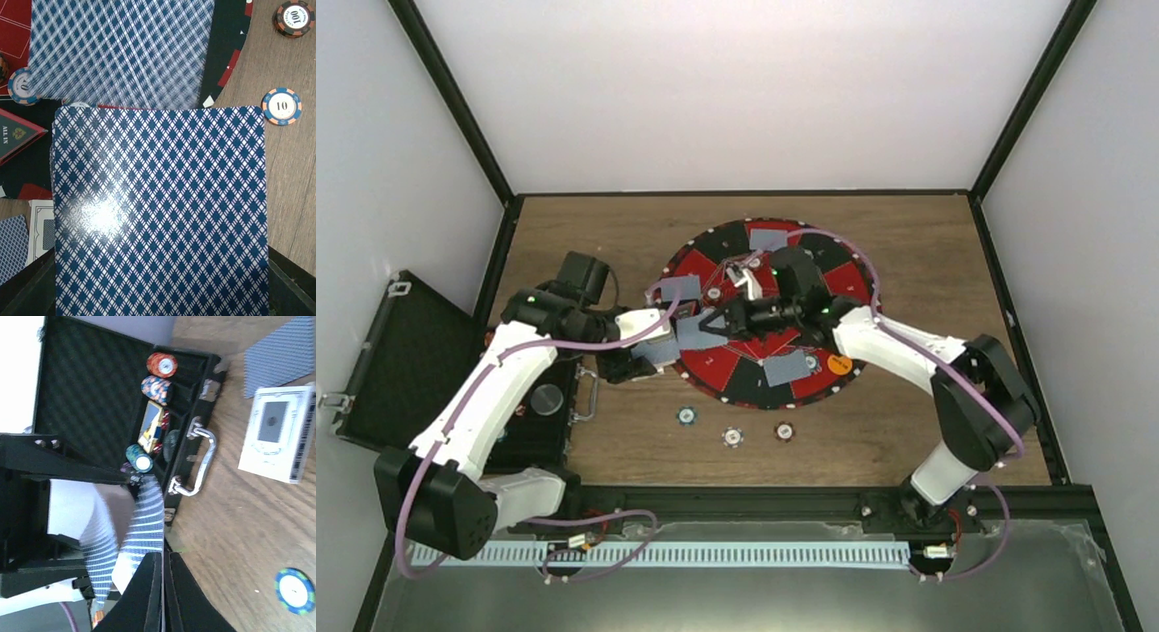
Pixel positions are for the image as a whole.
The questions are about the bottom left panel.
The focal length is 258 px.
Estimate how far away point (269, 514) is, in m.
0.27
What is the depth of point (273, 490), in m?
0.27
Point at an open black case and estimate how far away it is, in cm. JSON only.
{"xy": [100, 388], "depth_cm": 53.3}
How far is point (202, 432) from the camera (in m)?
0.36
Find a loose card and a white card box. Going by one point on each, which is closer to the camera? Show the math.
Loose card: at (281, 355), depth ~ 27.5 cm
White card box: at (281, 434), depth ~ 24.6 cm
Compare the depths: 24.6 < 27.5
Closer: white card box
